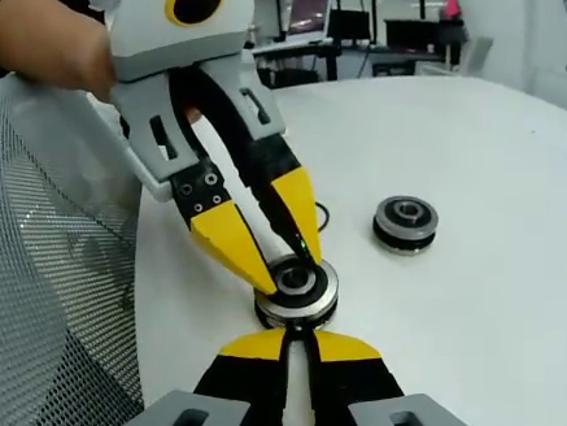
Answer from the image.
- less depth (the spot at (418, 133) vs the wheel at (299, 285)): The wheel at (299, 285)
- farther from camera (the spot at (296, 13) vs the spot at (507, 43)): The spot at (507, 43)
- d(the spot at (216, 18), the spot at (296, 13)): 87 cm
